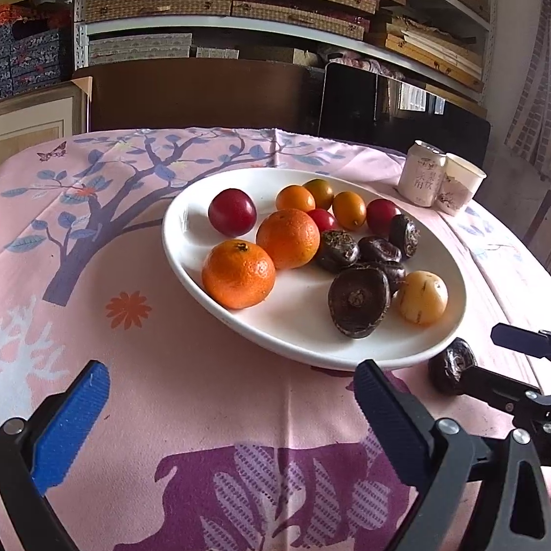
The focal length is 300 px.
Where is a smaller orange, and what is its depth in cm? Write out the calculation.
Pixel: (293, 197)
Edges: (276, 196), (314, 199)
Size in pixels = √((314 − 276)² + (199 − 196)²) = 38 px
Actual size ≈ 3.6 cm
Depth = focal length × actual size / size in pixels = 300 × 3.6 / 38 = 28.4 cm
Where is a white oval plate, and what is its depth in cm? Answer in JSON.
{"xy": [290, 323], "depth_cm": 18.8}
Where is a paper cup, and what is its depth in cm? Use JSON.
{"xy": [461, 179], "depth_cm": 32.6}
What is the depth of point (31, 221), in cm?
26.5
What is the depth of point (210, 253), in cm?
18.0
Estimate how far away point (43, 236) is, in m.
0.248
